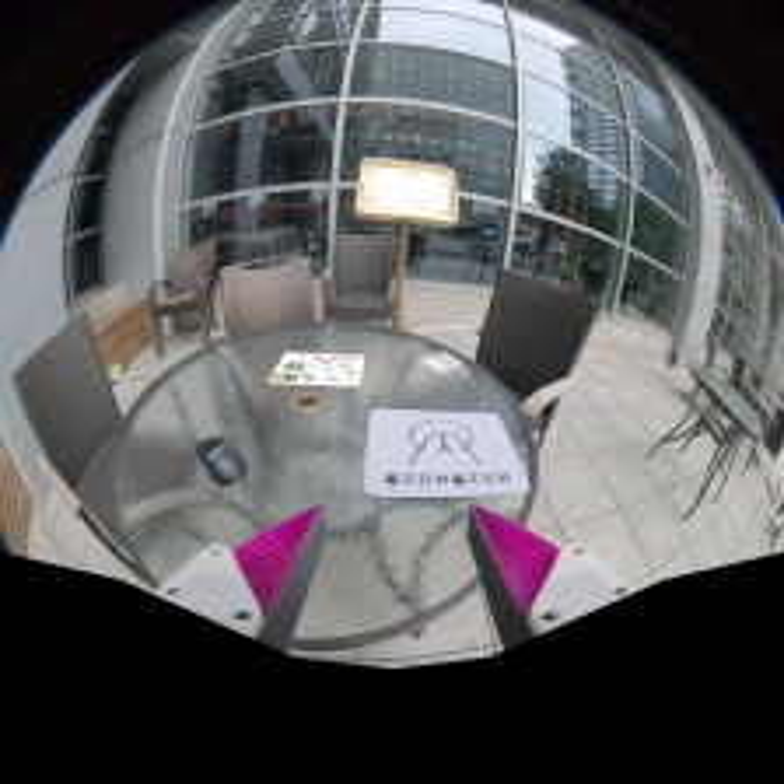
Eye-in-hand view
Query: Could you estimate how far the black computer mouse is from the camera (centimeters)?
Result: Approximately 41.2 cm
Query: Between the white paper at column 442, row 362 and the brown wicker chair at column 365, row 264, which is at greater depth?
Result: The brown wicker chair
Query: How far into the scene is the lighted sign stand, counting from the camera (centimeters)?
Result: Approximately 109.3 cm
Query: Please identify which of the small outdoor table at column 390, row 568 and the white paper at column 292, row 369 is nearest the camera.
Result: The small outdoor table
